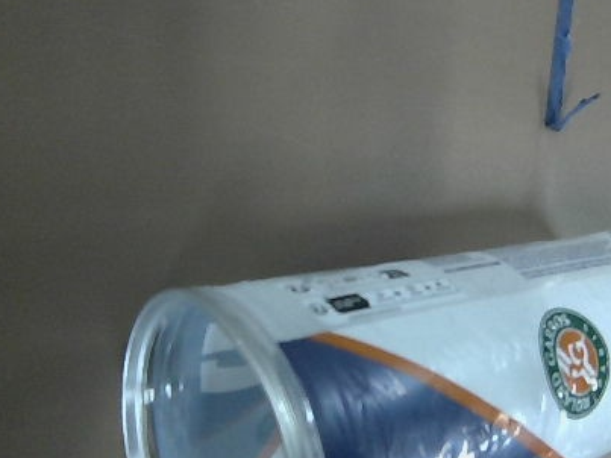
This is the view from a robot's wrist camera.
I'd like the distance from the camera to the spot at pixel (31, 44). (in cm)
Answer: 16.1cm.
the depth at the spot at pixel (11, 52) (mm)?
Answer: 159mm.
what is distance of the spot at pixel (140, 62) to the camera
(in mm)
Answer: 176mm.
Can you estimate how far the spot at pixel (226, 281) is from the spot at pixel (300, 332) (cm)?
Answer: 6.0cm.
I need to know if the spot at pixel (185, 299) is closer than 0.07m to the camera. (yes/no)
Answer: No.
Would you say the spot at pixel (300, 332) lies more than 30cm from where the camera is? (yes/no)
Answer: No.
